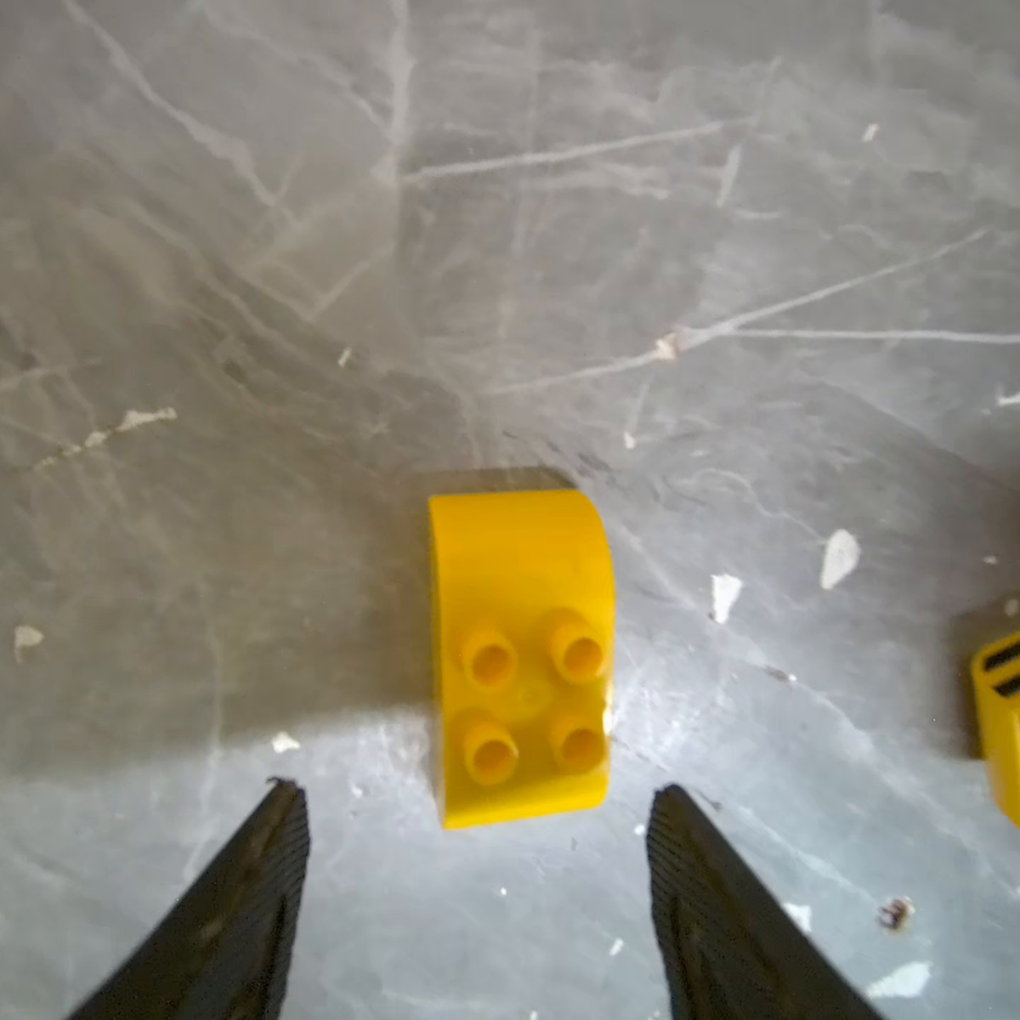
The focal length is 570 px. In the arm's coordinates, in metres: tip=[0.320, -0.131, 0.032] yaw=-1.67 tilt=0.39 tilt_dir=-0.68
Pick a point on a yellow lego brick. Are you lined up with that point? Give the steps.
Yellow lego brick: pixel (524, 597)
Spot straight below the gripper: (460, 786)
Offset right in the image ~ 0.012 m
Offset up in the image ~ 0.031 m
Image right, in the arm's axes = (cos(yaw), sin(yaw)) = (cos(-1.67), sin(-1.67)) = (-0.099, -0.995)
Image up, in the arm's axes = (-sin(yaw), cos(yaw)) = (0.995, -0.099)
Move = offset right * image right + offset up * image up = 0.012 * (-0.099, -0.995) + 0.031 * (0.995, -0.099) = (0.030, -0.015) m
Goal = tip + move = (0.320, -0.131) + (0.030, -0.015) = (0.350, -0.146) m
Length of the move = sqrt(0.030**2 + (-0.015)**2) = 0.034 m
Lined up (within 0.02 m)? 0.034 >= 0.02, so no
